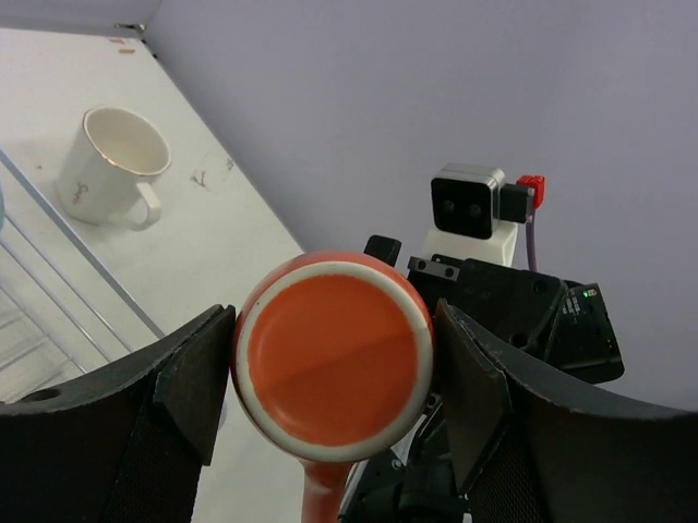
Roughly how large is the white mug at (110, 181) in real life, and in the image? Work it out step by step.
Real size ≈ 12.1 cm
Endpoints: (103, 223), (124, 108)
Size in pixels = √((124 - 103)² + (223 - 108)²) = 117 px
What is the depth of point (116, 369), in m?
0.091
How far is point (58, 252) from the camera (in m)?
0.421
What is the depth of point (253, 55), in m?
0.675
